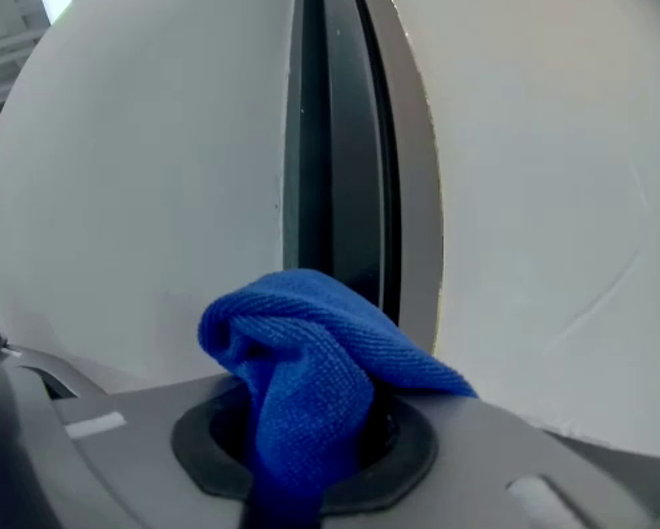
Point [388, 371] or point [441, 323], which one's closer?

point [388, 371]

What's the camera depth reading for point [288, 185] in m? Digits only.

0.153

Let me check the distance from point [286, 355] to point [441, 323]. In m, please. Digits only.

0.136

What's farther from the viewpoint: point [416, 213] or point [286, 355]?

point [416, 213]

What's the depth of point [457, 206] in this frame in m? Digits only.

0.138

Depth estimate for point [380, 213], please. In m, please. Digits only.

0.101

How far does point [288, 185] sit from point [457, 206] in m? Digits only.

0.132

